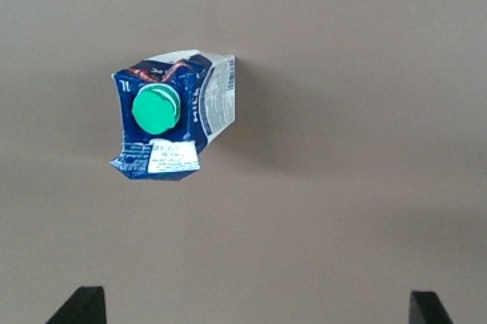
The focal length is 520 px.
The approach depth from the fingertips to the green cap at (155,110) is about 7.6 in.
